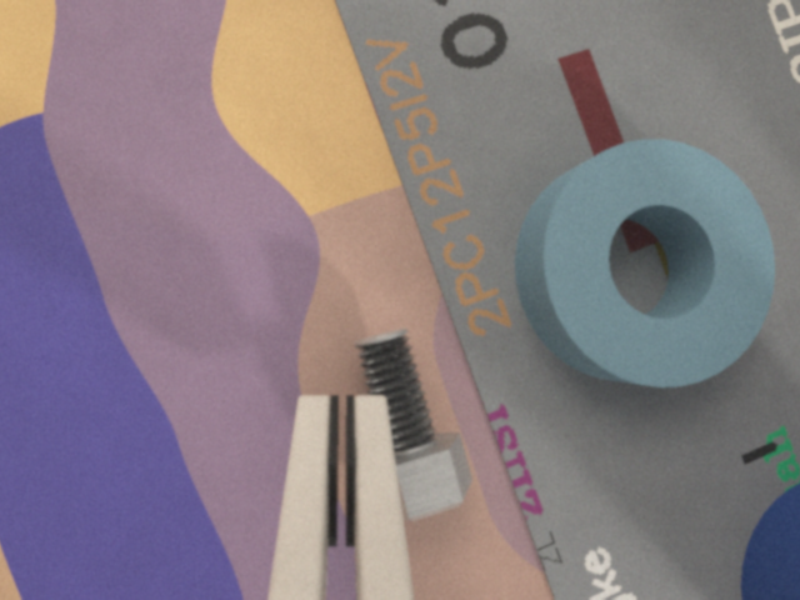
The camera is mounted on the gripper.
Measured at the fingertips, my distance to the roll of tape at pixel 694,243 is 0.117 meters.
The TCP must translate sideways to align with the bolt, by 0.019 meters to the right.
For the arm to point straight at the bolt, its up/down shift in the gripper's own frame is 0.008 meters down.
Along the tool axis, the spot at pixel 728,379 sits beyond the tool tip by 0.038 meters.
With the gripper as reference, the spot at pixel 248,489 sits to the left.
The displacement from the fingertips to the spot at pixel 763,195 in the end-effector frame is 0.137 meters to the right, 0.048 meters up and 0.064 meters forward.
